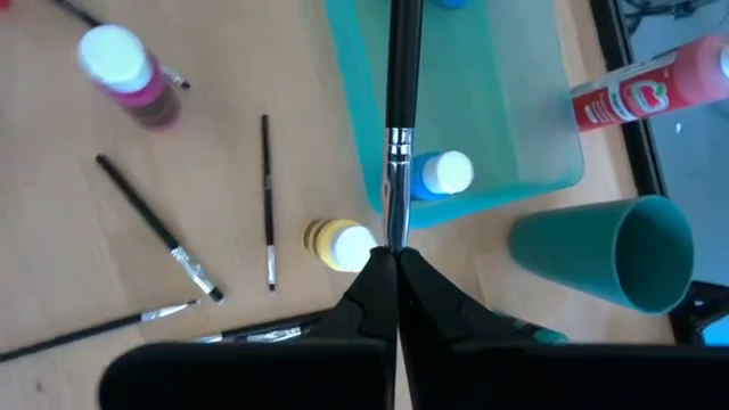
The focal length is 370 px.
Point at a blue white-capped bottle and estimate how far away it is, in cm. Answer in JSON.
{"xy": [441, 169], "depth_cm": 23.5}
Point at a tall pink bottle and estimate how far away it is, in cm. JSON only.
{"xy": [117, 63], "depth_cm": 18.0}
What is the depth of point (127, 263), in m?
0.264
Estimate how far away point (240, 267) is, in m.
0.289
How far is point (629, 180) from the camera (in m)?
0.431
